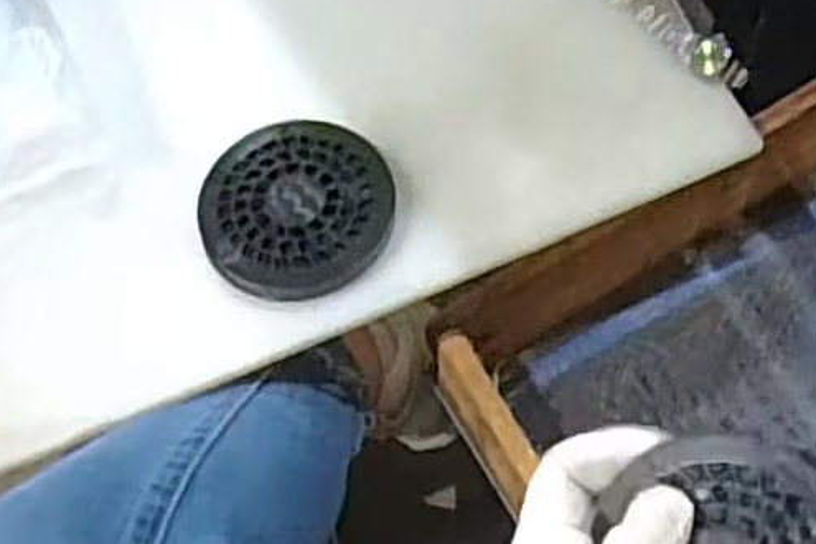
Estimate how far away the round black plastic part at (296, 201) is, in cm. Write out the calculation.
Endpoints: (196, 211), (397, 211)
Real span: about 10.2 cm
Apparent span = 397 - 196 = 201 px
Focal length: about 1070 px
Depth = focal length * real span / apparent span = 1070 * 10.2 / 201 = 54.3 cm
